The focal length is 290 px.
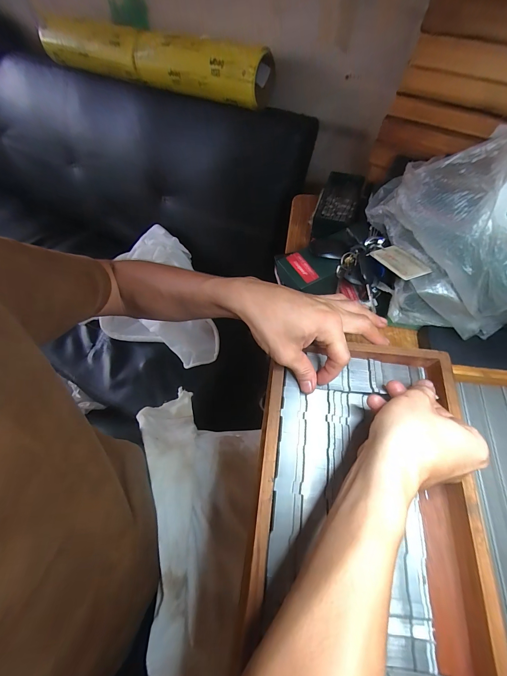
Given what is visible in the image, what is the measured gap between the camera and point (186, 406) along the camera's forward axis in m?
0.723

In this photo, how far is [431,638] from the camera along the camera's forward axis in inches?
9.25

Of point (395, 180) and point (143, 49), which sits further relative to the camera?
point (143, 49)

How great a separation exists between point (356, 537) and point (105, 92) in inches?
42.22

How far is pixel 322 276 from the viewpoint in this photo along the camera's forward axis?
39.6cm

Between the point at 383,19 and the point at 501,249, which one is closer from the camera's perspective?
the point at 501,249

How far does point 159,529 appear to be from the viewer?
435 mm

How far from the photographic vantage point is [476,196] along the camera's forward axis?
0.275 meters

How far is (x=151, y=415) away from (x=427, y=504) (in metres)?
0.535

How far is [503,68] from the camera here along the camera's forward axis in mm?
322

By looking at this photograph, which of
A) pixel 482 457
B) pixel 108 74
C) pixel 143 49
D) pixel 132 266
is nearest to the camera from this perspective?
pixel 482 457

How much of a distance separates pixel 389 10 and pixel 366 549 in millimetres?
733

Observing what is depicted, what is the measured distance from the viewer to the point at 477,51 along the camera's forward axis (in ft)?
1.067

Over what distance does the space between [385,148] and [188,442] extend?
0.590 meters

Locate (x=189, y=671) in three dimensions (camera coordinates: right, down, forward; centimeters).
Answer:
(-8.2, 42.4, 36.7)

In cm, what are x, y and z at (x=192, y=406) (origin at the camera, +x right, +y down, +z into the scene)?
(-15.6, 17.7, 74.0)

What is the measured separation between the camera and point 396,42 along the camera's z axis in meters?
0.516

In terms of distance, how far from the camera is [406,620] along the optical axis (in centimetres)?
24.2

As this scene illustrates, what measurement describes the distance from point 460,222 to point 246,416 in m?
0.600

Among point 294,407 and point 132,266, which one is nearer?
point 294,407

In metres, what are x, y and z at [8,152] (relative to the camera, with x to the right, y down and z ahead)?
(-0.923, -0.700, 1.086)

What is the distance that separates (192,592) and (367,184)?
0.695 metres

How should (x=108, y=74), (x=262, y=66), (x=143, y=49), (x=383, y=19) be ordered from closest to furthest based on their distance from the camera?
(x=383, y=19), (x=262, y=66), (x=143, y=49), (x=108, y=74)
